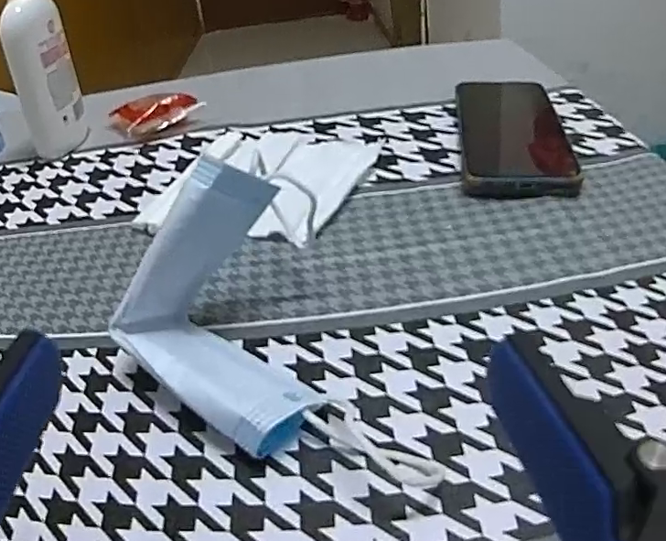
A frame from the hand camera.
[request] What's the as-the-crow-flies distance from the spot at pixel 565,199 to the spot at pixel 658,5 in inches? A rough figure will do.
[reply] 53 inches.
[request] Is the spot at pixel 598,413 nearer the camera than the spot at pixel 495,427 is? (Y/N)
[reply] Y.
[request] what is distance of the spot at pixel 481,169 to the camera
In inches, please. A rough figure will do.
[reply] 13 inches.
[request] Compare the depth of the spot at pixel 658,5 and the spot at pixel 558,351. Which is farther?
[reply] The spot at pixel 658,5.
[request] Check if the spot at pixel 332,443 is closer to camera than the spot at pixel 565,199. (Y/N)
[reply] Y.
